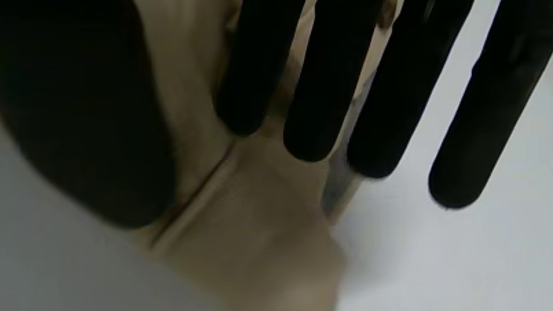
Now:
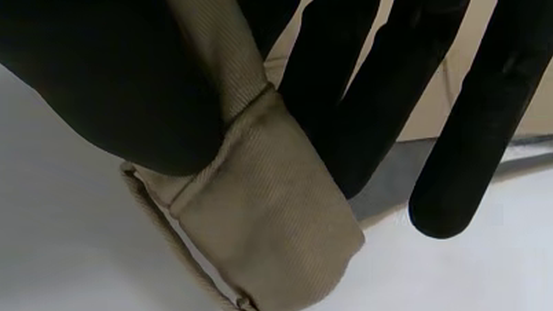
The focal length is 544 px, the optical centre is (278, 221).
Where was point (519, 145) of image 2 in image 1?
hidden
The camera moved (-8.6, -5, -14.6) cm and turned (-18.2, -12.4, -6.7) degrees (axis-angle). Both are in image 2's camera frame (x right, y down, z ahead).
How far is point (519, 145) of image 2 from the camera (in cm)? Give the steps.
Same point in image 1: hidden, so can't triangulate
Estimated depth ≈ 31.4 cm
